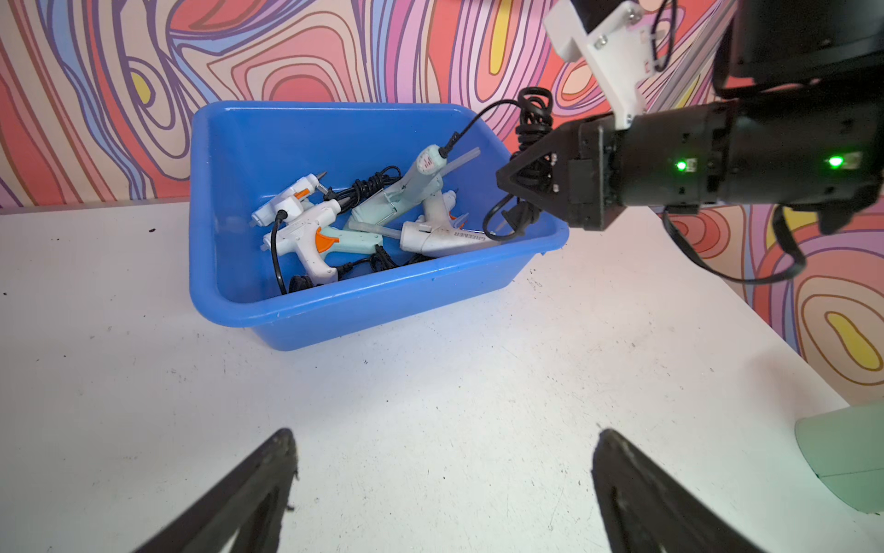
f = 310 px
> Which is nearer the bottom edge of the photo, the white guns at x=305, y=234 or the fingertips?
The fingertips are nearer the bottom of the photo than the white guns at x=305, y=234.
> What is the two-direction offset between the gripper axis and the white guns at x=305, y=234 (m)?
Move 0.172 metres to the left and 0.048 metres down.
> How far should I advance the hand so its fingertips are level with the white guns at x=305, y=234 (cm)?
About 30.3 centimetres, forward only.
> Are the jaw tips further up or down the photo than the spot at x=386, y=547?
The jaw tips are further up in the photo.
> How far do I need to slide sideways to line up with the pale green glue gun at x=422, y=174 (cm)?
I'd say 2.8 centimetres to the left.
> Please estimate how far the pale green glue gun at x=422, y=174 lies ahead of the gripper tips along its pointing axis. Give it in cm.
Estimated 37.2 centimetres.
